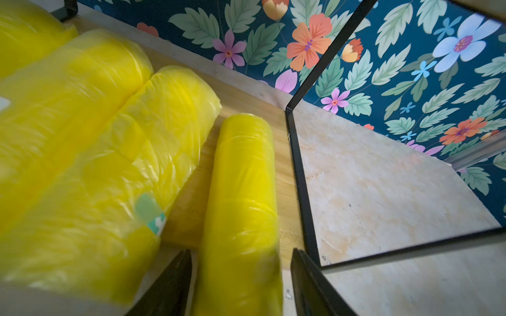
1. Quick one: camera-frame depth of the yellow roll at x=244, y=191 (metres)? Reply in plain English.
The depth is 0.108 m.
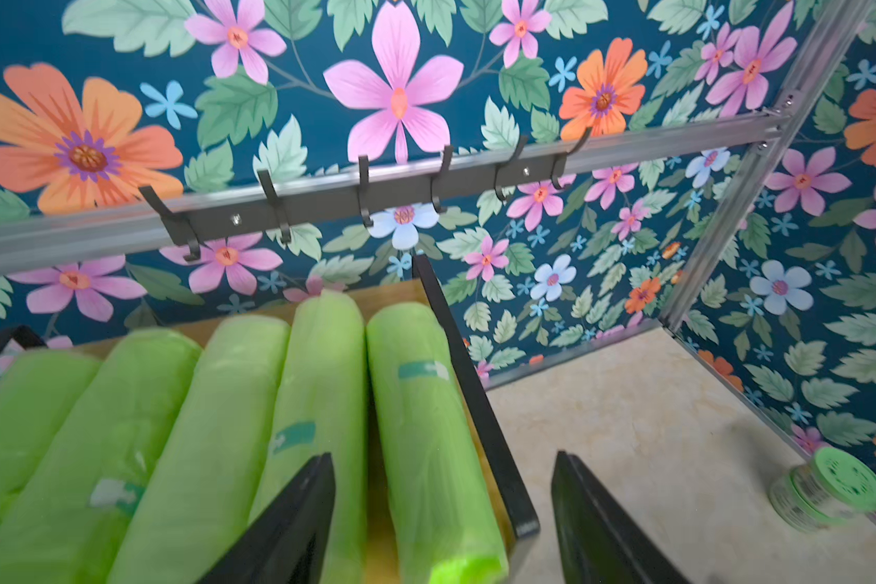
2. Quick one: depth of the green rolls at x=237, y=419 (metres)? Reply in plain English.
The depth is 0.165 m.
